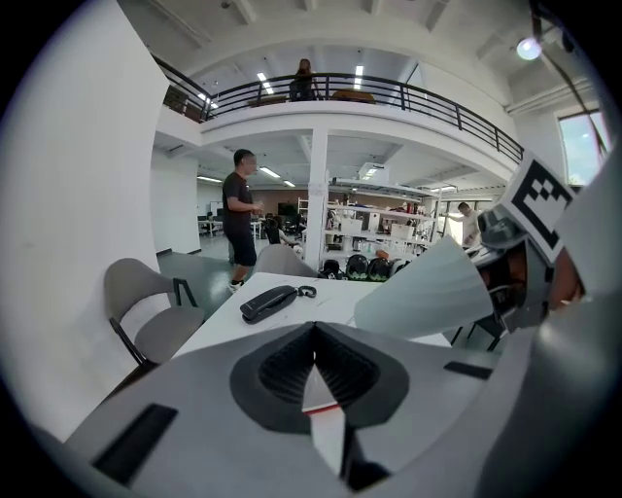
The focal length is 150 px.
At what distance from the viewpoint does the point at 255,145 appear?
2.857 metres

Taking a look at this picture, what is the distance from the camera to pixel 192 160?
10.065 ft

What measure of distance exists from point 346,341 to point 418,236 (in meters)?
2.827

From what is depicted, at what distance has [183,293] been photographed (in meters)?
1.615

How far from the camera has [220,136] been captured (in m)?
2.064

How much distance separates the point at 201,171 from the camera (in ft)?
13.113

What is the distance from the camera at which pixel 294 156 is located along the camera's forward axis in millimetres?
3497

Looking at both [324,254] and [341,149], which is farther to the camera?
[341,149]

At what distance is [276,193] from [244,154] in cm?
422.6

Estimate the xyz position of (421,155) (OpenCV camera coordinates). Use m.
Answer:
(2.342, -2.012, 2.362)

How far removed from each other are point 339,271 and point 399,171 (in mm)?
3592

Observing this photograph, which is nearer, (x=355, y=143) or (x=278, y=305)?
(x=278, y=305)

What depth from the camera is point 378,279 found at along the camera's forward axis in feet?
6.986

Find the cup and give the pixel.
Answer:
[423,293]

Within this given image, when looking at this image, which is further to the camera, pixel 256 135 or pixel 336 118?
pixel 256 135

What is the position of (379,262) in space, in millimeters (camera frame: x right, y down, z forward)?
(1056, 193, 2138)

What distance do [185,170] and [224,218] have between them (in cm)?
344.2

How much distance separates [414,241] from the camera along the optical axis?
208.1cm
